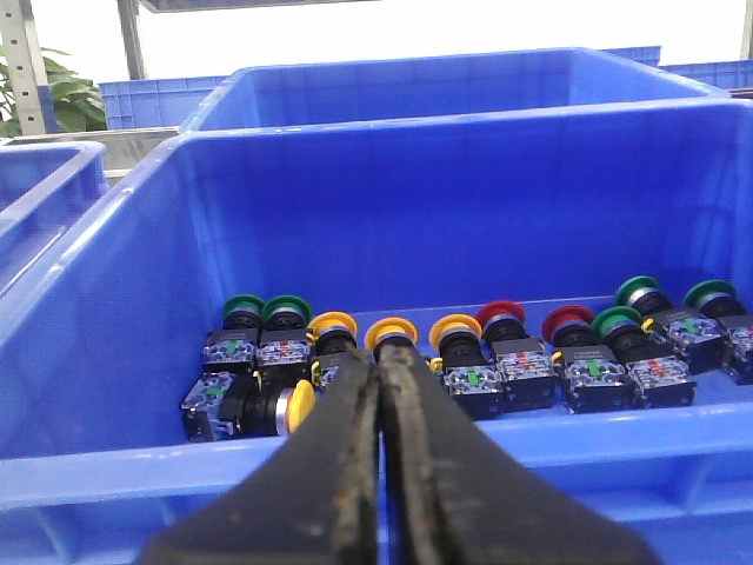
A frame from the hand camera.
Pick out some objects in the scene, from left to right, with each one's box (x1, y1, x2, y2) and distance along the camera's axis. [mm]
blue plastic bin: [0, 100, 753, 565]; 443 mm
blue plastic bin: [0, 142, 109, 300]; 329 mm
blue plastic bin: [99, 77, 225, 129]; 1428 mm
blue plastic bin: [180, 48, 728, 133]; 684 mm
blue plastic bin: [602, 46, 661, 67]; 1223 mm

